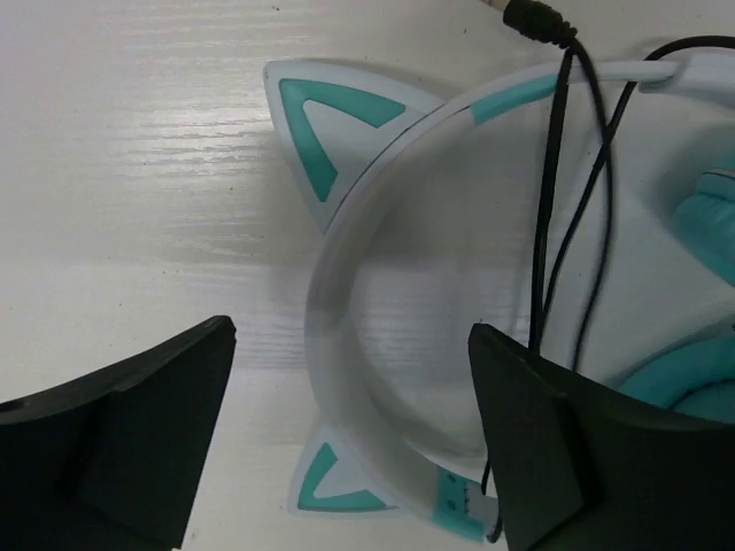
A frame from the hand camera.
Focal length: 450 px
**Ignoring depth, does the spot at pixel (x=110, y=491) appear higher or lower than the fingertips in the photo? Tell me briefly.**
In the photo, the spot at pixel (x=110, y=491) appears lower than the fingertips.

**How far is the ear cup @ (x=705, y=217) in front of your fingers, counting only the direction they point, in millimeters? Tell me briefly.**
About 22 millimetres along the axis.

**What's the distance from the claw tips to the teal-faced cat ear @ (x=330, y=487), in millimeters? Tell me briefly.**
Estimated at 74 millimetres.

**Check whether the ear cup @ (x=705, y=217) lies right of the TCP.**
yes

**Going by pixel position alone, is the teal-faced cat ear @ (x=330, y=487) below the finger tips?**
Yes.

